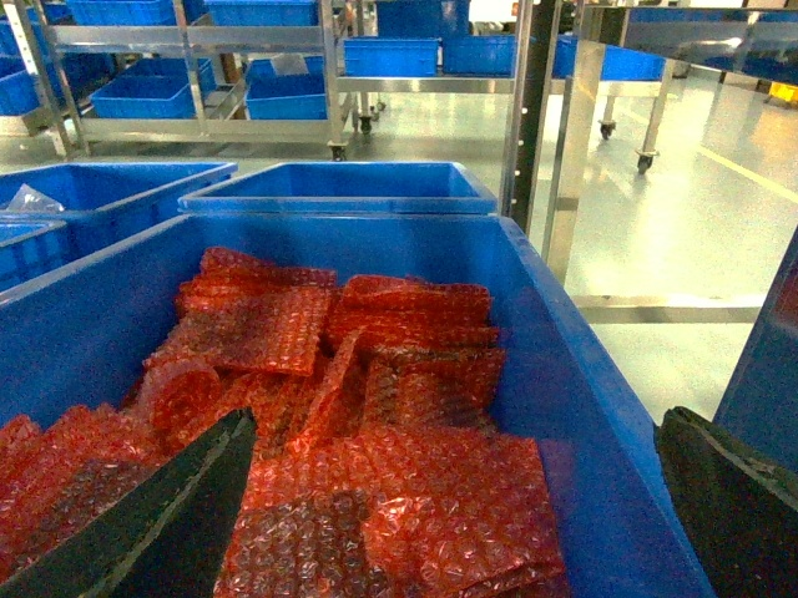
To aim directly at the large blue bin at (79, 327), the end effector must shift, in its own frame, down.
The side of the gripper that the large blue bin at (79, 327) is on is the left.
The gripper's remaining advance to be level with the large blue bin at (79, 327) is 21.6 centimetres.
